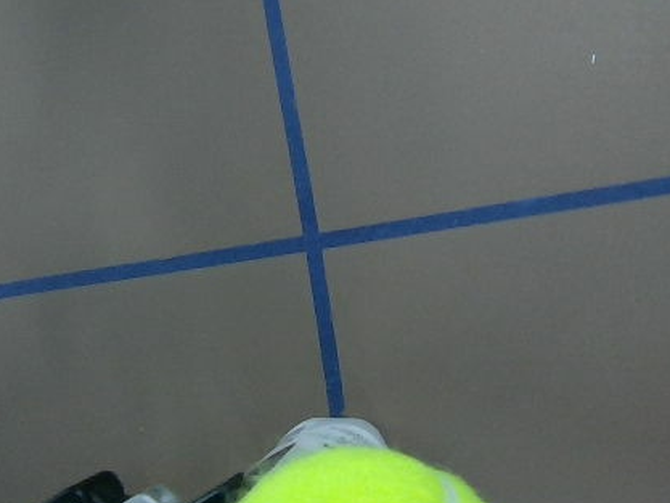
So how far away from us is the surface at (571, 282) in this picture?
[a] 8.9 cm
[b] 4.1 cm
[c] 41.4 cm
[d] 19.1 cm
c
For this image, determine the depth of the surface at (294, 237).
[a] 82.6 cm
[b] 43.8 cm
b
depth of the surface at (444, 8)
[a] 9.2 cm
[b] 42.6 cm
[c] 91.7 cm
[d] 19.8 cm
b
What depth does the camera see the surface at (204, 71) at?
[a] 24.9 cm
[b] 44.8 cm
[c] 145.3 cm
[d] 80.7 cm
b
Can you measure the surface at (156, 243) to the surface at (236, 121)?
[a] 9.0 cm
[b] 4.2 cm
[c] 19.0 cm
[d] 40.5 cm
a
